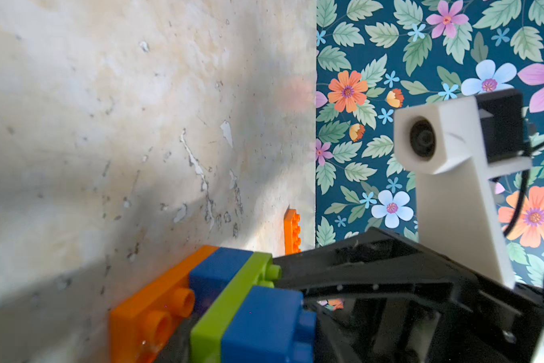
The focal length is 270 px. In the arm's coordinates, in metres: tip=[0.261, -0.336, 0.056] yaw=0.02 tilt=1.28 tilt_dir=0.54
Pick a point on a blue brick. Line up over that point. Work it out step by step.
Blue brick: pixel (216, 270)
Going straight down, the gripper lands at: (180, 316)
Error right in the picture: about 0.016 m
Error up in the picture: about 0.013 m
Picture right, in the arm's axes = (cos(yaw), sin(yaw)) = (cos(0.02), sin(0.02)) = (1.000, 0.020)
Picture up, in the arm's axes = (-sin(yaw), cos(yaw)) = (-0.020, 1.000)
Move = error right * picture right + error up * picture up = 0.016 * (1.000, 0.020) + 0.013 * (-0.020, 1.000) = (0.016, 0.013) m
New position = tip + move = (0.261, -0.336) + (0.016, 0.013) = (0.277, -0.323) m
Length of the move = sqrt(0.016^2 + 0.013^2) = 0.021 m
Lined up before the move (within 0.02 m)? 0.021 >= 0.02, so no
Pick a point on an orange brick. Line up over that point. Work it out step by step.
Orange brick: pixel (144, 320)
Going straight down, the gripper lands at: (180, 316)
Error right in the picture: about -0.016 m
Error up in the picture: about 0.004 m
Picture right, in the arm's axes = (cos(yaw), sin(yaw)) = (cos(0.02), sin(0.02)) = (1.000, 0.020)
Picture up, in the arm's axes = (-sin(yaw), cos(yaw)) = (-0.020, 1.000)
Move = error right * picture right + error up * picture up = -0.016 * (1.000, 0.020) + 0.004 * (-0.020, 1.000) = (-0.016, 0.004) m
New position = tip + move = (0.261, -0.336) + (-0.016, 0.004) = (0.245, -0.332) m
Length of the move = sqrt((-0.016)^2 + 0.004^2) = 0.016 m
Lined up before the move (within 0.02 m)? 0.016 < 0.02, so yes
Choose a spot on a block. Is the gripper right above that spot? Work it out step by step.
Block: pixel (267, 355)
Going straight down, the gripper lands at: (180, 316)
Error right in the picture: about -0.023 m, ignoring height (the point only appears right of the landing spot because of the viewpoint)
Error up in the picture: about 0.006 m, ignoring height (the point only appears below the landing spot because of the viewpoint)
Picture right, in the arm's axes = (cos(yaw), sin(yaw)) = (cos(0.02), sin(0.02)) = (1.000, 0.020)
Picture up, in the arm's axes = (-sin(yaw), cos(yaw)) = (-0.020, 1.000)
Move = error right * picture right + error up * picture up = -0.023 * (1.000, 0.020) + 0.006 * (-0.020, 1.000) = (-0.023, 0.006) m
New position = tip + move = (0.261, -0.336) + (-0.023, 0.006) = (0.238, -0.330) m
Length of the move = sqrt((-0.023)^2 + 0.006^2) = 0.024 m
Lined up (within 0.02 m)? 0.024 >= 0.02, so no
